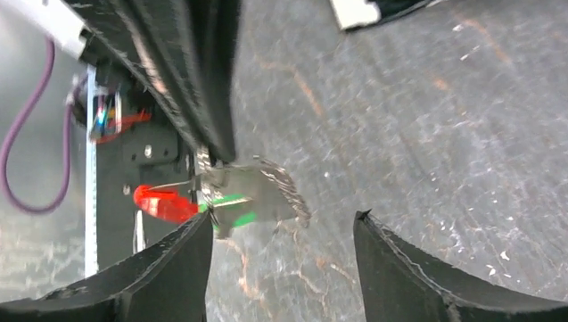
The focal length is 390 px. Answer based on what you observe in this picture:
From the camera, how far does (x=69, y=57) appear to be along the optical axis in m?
0.529

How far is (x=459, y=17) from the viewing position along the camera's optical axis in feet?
1.799

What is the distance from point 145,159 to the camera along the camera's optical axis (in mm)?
472

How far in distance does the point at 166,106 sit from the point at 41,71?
47.8cm

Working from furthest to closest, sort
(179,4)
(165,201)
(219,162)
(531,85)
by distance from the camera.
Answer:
(531,85), (165,201), (219,162), (179,4)

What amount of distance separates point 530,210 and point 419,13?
11.90 inches

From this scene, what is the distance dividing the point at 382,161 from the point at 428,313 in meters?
0.417

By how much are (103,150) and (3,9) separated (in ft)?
0.915

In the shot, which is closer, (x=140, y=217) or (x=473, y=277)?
(x=473, y=277)

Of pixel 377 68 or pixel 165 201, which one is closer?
pixel 165 201

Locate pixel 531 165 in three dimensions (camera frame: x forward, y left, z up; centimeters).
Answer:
(47.5, -30.9, -0.6)

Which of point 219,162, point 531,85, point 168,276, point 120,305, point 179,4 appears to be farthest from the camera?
point 531,85

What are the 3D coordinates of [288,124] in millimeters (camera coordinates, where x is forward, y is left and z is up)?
(496, -6, 46)

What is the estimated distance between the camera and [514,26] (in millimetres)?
543

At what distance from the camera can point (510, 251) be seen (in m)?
0.440

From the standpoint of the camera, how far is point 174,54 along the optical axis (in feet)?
0.448

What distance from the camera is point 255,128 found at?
1.624 ft

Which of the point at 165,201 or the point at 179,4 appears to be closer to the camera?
the point at 179,4

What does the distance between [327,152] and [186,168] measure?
17.5cm

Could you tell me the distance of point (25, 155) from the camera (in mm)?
483

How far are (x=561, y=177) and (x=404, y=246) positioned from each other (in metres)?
0.479

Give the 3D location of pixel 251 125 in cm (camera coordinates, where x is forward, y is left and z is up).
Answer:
(49.6, 4.1, 4.5)

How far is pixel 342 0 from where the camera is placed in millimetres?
542
